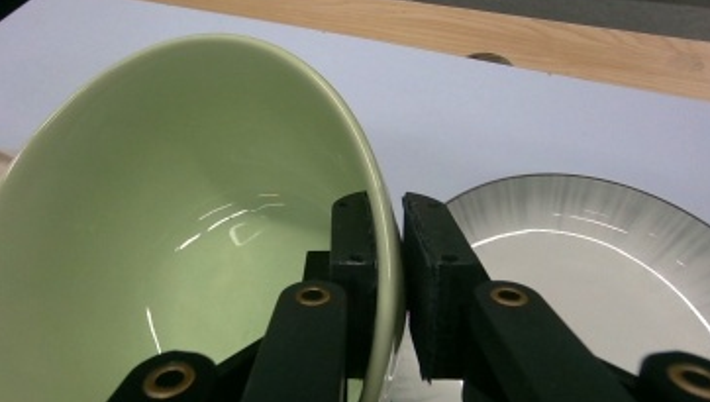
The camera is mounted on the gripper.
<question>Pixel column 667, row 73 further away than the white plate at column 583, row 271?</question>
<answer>Yep.</answer>
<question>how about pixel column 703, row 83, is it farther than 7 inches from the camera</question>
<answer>Yep.</answer>
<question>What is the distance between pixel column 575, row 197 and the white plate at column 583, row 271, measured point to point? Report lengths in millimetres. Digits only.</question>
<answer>39</answer>
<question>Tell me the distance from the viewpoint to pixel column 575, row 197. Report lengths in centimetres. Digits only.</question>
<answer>22.8</answer>
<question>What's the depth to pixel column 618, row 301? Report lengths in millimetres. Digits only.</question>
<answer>213</answer>
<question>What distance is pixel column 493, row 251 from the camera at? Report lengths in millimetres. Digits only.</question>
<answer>229</answer>
